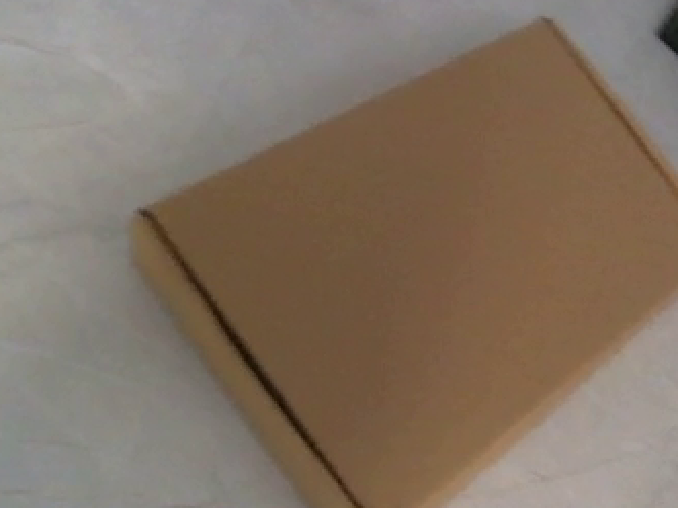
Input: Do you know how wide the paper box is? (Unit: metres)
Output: 0.140
